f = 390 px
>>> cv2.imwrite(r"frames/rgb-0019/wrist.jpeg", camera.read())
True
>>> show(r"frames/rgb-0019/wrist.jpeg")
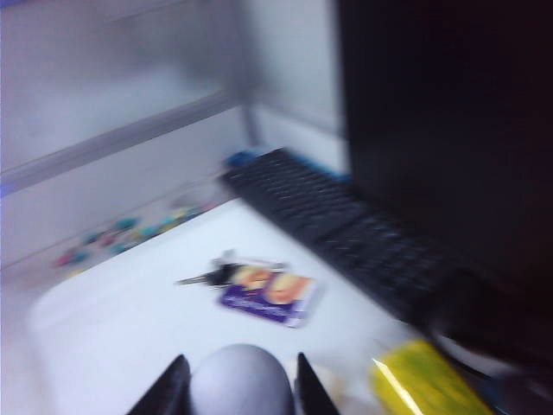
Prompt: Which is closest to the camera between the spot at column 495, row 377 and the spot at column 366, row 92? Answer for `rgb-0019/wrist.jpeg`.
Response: the spot at column 495, row 377

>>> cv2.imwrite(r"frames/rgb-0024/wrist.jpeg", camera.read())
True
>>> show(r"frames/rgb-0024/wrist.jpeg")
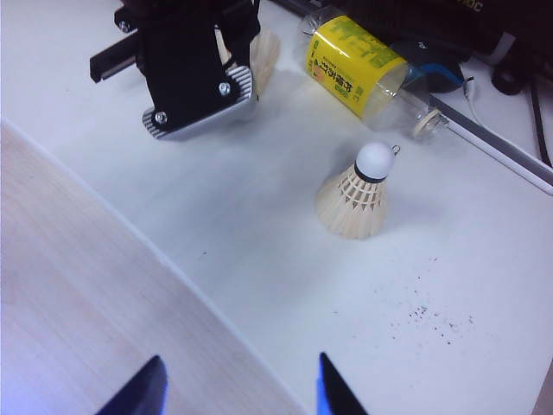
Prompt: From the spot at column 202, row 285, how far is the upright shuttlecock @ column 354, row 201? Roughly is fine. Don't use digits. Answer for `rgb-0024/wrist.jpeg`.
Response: thirteen centimetres

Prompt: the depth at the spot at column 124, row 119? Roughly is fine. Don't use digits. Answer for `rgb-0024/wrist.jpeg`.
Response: thirty-seven centimetres

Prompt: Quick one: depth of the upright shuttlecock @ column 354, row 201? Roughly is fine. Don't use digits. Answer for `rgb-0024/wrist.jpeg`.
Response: thirty-one centimetres

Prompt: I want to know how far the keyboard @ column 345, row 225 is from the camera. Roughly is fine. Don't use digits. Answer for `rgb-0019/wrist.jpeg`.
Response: fifty centimetres

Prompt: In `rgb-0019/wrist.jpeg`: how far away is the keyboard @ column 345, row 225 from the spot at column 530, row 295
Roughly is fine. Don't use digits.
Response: twenty-four centimetres

